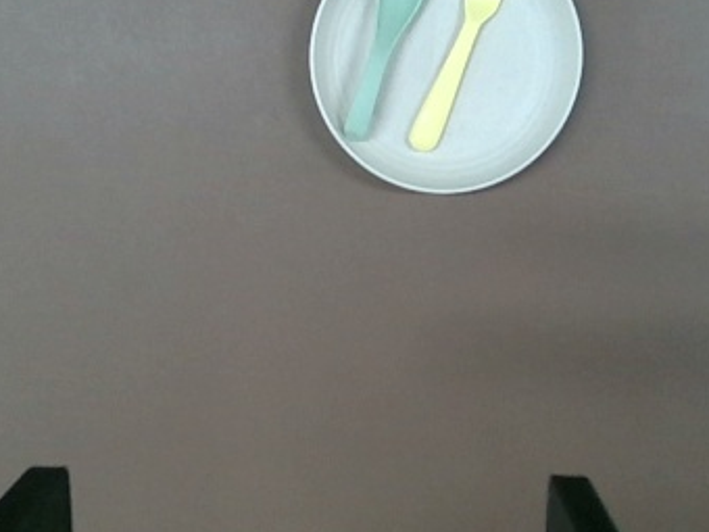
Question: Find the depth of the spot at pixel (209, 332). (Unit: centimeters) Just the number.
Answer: 64.8

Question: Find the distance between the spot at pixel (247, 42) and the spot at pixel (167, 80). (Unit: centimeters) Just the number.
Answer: 6.7

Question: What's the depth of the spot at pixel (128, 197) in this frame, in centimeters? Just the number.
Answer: 62.9

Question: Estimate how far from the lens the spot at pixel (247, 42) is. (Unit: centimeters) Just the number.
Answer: 60.6

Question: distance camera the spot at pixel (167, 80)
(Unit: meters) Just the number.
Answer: 0.612

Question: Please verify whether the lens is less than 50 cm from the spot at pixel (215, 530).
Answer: no

